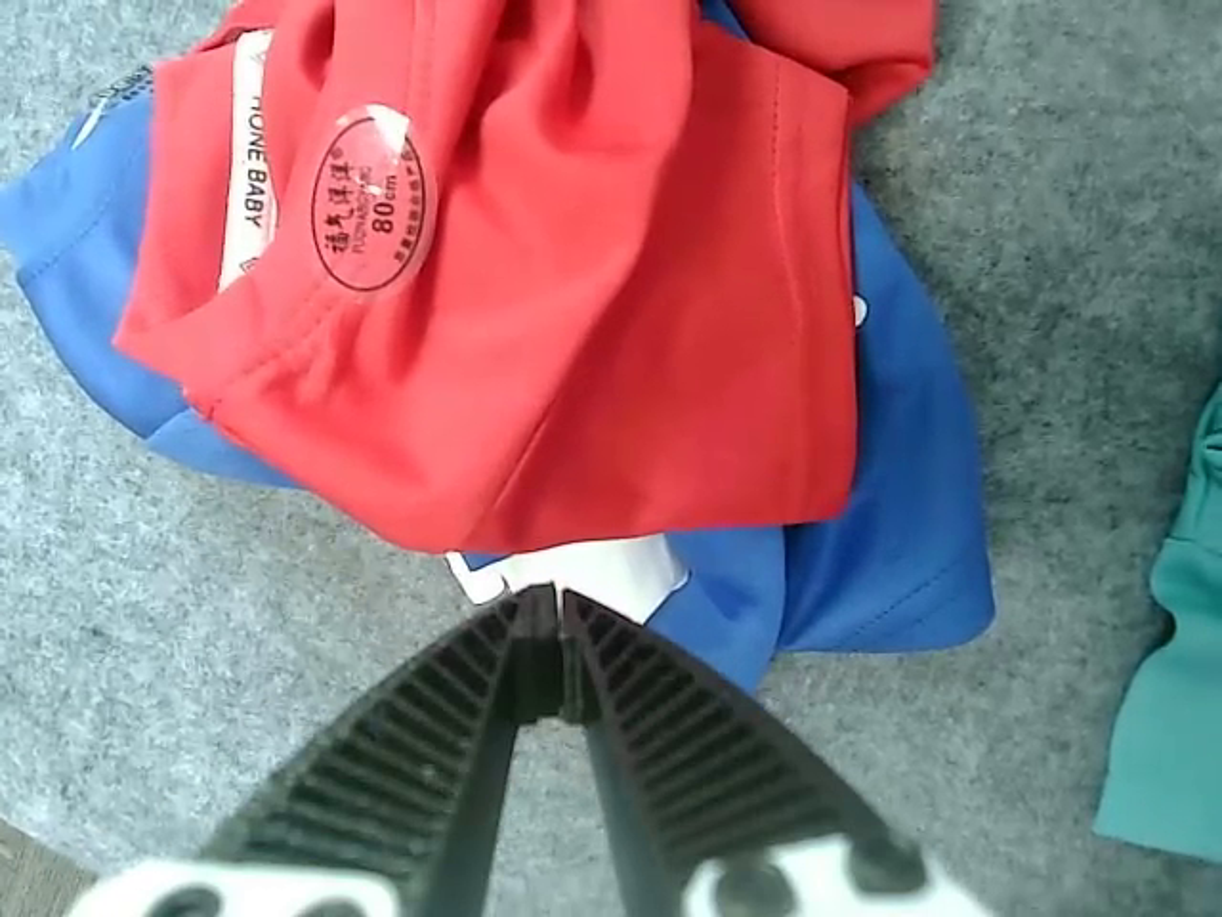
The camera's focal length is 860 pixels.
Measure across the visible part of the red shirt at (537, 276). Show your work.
Physical span ≈ 15.3 cm
Endpoints: (136, 276), (850, 276)
Span in the image = 850 − 136 = 714 px
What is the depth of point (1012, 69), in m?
0.239
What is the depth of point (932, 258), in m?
0.245
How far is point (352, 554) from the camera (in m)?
0.279
